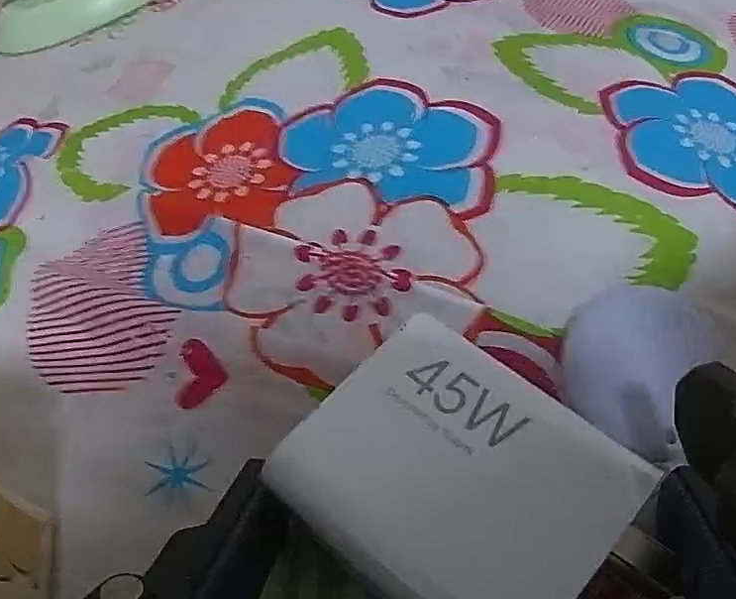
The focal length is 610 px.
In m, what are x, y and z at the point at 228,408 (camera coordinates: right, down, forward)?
(-0.033, 0.025, 0.140)

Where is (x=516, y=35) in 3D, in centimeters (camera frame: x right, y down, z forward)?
(5.7, -10.7, 22.5)

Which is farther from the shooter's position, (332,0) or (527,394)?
(332,0)

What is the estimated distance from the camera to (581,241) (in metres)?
0.155

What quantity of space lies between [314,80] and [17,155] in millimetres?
135

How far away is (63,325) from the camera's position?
164 millimetres

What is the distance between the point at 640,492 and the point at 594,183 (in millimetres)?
105

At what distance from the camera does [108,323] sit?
0.532ft

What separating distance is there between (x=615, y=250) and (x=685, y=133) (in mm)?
64

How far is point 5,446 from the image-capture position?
0.466 feet

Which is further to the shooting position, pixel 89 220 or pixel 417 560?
pixel 89 220

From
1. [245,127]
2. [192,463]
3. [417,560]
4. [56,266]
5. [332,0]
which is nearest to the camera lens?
[417,560]

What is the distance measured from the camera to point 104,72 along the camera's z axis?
259mm

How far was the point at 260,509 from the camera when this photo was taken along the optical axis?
0.100 metres

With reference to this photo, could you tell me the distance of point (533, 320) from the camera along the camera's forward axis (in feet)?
0.466

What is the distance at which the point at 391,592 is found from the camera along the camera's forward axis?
0.290 ft

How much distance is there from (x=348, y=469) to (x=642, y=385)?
0.215 ft

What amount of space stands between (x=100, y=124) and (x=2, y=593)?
189mm

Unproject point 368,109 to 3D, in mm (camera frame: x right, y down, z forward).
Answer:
(-1, -65, 204)

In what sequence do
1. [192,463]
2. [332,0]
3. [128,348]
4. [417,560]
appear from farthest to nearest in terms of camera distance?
[332,0] > [128,348] > [192,463] > [417,560]

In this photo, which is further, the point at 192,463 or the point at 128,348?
the point at 128,348

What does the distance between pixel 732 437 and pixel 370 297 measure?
9.7 cm

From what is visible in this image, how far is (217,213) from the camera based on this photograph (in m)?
0.181
